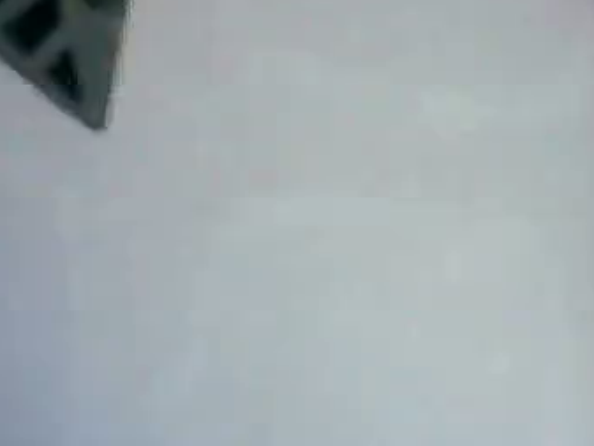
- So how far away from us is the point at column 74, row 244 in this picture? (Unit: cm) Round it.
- 23 cm
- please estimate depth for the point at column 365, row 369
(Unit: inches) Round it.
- 9 in
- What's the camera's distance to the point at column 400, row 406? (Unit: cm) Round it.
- 22 cm
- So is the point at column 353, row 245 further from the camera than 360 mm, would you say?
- No
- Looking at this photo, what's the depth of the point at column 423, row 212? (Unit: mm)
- 233 mm
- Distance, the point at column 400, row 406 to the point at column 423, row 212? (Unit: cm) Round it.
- 6 cm
